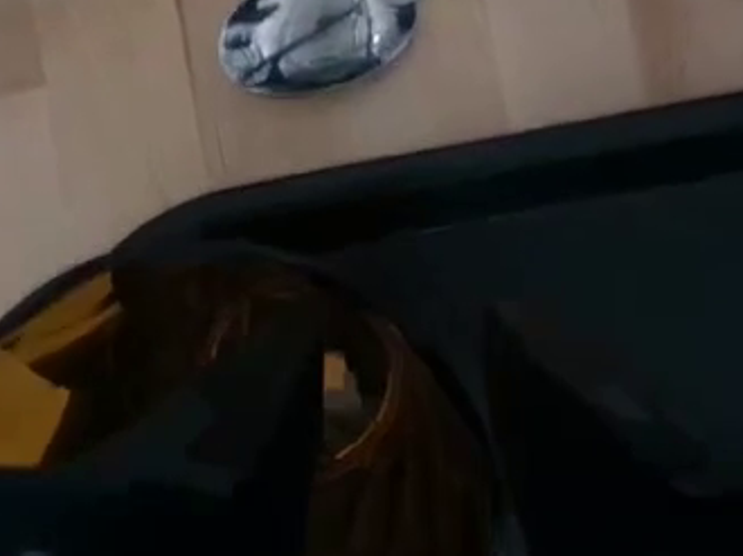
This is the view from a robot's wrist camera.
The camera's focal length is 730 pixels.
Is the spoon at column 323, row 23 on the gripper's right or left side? Going by the photo, left.
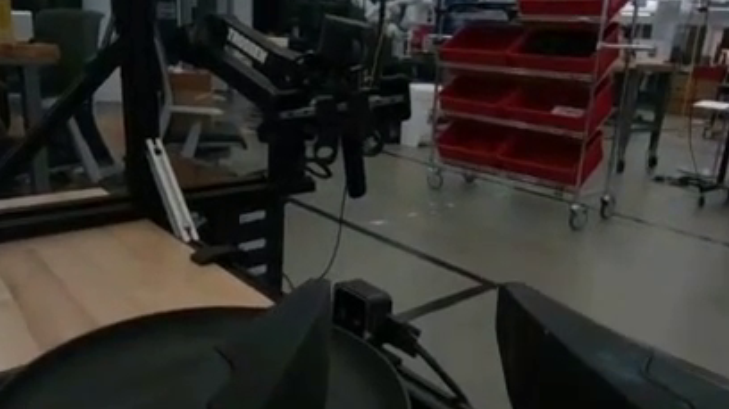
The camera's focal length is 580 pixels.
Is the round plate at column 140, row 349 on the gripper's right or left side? Going by the photo, left.
